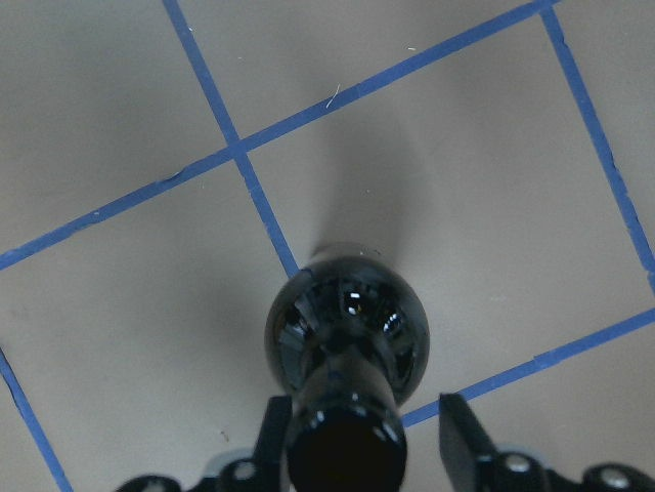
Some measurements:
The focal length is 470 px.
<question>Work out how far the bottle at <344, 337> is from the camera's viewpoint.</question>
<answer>16.9 cm</answer>
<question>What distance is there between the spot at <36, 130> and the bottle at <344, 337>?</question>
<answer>31.7 cm</answer>
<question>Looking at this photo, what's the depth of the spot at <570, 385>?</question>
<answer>35.4 cm</answer>
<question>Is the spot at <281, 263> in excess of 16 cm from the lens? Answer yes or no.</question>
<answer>yes</answer>
